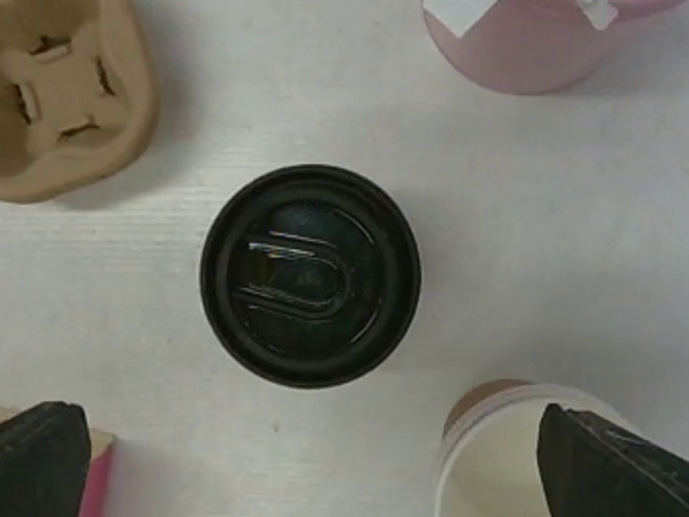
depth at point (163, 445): 42 centimeters.
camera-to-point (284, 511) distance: 42 centimeters.
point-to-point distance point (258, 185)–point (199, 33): 14 centimeters.
